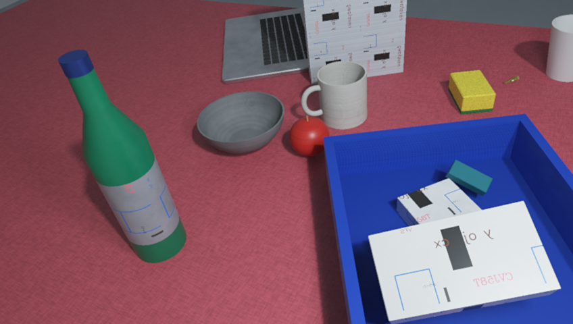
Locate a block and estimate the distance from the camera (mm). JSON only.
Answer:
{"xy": [469, 177], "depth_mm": 619}

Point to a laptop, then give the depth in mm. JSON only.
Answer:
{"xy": [264, 46], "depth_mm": 1074}

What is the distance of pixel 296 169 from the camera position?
2.422ft

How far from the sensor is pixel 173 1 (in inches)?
56.54

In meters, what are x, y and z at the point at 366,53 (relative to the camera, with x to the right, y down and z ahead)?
(0.162, -0.219, 0.897)

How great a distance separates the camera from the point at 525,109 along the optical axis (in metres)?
0.784

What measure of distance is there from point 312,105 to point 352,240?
350mm

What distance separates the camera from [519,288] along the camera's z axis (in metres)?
0.427

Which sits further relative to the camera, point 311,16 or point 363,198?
point 311,16

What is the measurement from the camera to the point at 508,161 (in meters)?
0.687

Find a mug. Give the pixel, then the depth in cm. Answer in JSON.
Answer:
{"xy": [340, 98], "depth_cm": 76.5}

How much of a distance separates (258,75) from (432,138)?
446mm

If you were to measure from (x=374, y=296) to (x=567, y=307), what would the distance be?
0.213 m

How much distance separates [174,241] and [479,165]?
1.553 feet

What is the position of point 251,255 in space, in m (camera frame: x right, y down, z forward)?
(-0.048, 0.129, 0.614)

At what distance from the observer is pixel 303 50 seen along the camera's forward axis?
103.8cm

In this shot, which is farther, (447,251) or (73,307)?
(73,307)

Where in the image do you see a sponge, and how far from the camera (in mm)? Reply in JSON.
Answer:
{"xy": [471, 92], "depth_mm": 780}

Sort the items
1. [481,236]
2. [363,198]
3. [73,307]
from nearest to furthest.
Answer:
[481,236] → [73,307] → [363,198]

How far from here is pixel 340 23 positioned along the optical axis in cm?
85.3

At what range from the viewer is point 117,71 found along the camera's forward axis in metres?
1.102
